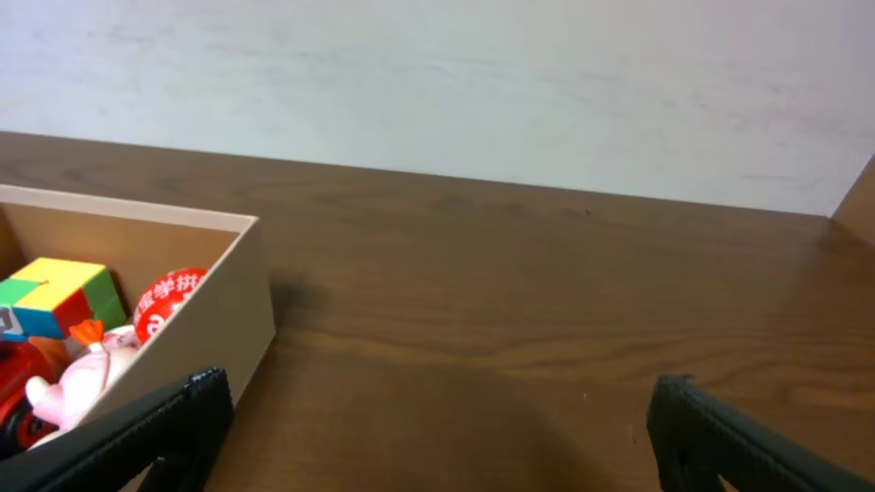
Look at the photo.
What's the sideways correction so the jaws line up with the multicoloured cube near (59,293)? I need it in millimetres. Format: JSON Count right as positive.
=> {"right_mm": -242}
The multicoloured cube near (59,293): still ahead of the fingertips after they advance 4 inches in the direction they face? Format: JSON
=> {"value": true}
